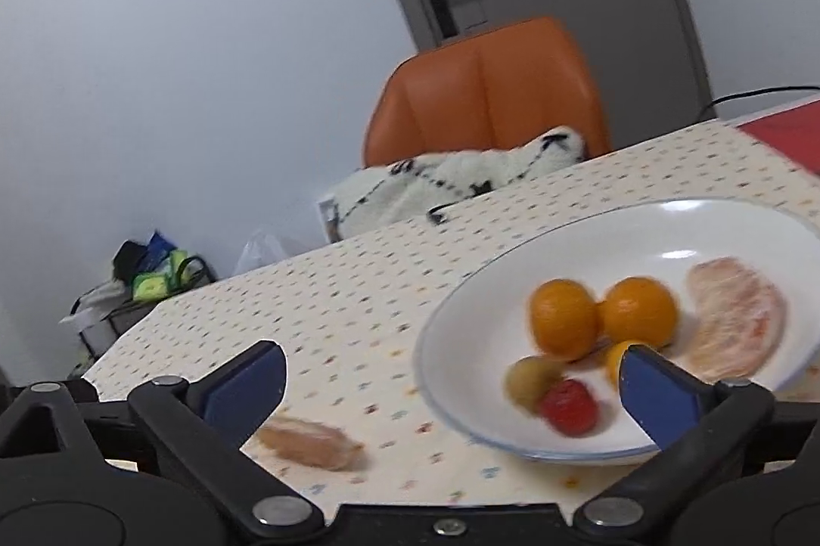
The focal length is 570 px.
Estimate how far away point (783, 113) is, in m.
0.52
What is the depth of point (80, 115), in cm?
184.1
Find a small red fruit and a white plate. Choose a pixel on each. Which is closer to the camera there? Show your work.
Small red fruit: pixel (569, 408), depth ~ 22.2 cm
White plate: pixel (477, 333), depth ~ 30.4 cm
Depths: 22.2 < 30.4
Closer to the camera: small red fruit
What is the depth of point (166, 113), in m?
1.83
